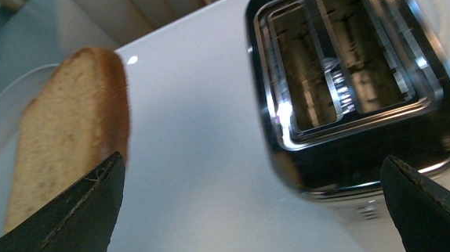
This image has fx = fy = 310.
**How big is the gap between the gripper tips and the toaster located at column 360, row 162 (inches)? A rough figure will do. Leave out the unit.**
6

